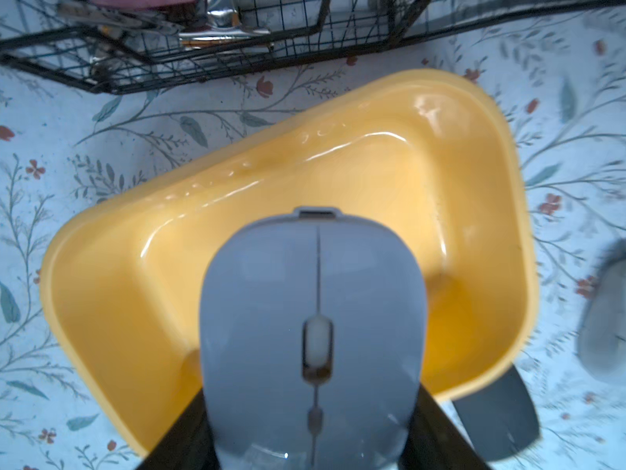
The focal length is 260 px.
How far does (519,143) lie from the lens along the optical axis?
182mm

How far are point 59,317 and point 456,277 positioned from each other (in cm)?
23.4

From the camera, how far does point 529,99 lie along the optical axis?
0.17 meters

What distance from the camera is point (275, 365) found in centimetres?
6.0

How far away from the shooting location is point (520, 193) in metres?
0.13

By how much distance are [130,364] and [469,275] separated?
22.0 centimetres

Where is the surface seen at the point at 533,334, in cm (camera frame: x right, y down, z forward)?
(17.8, 7.5, 21.8)

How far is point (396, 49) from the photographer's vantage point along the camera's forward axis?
166mm

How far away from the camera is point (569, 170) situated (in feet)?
0.62

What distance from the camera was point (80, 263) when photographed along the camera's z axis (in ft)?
0.44

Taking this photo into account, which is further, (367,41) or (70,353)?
(367,41)

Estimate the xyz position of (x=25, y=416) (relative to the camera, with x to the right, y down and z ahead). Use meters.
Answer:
(-0.245, 0.144, 0.218)

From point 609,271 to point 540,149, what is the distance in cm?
10.6

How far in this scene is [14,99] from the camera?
0.16 meters

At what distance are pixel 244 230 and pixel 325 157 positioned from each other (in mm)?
123

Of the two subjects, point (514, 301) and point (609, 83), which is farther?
point (609, 83)

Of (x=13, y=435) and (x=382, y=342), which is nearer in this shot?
(x=382, y=342)

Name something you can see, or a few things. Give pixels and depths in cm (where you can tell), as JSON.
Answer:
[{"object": "mouse", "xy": [314, 325]}, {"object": "box", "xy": [103, 285], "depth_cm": 15.3}]
